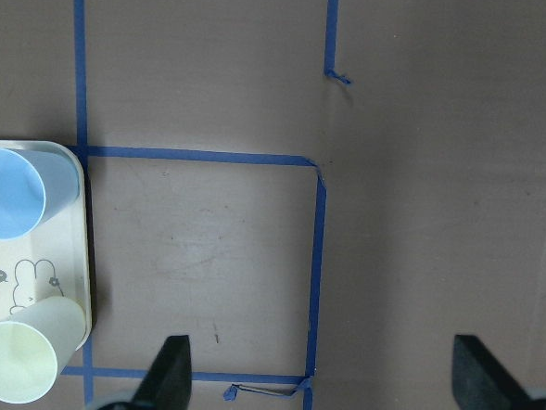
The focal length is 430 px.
Input: fingertips—the white cup at [21, 365] distance?
[a] 845 millimetres
[b] 395 millimetres
Output: [b]
